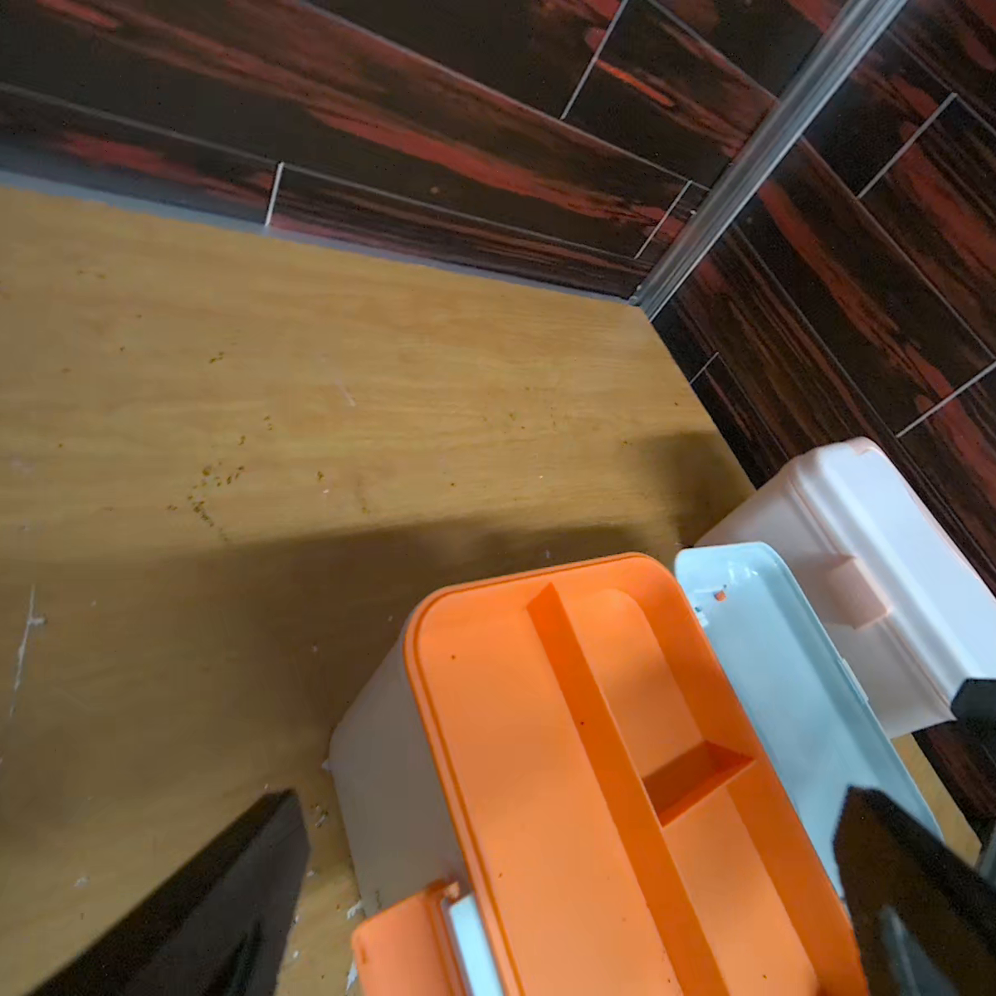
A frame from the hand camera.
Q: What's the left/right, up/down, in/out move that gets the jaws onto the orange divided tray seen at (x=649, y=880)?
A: Right by 3.5 cm, down by 13.3 cm and forward by 7.1 cm
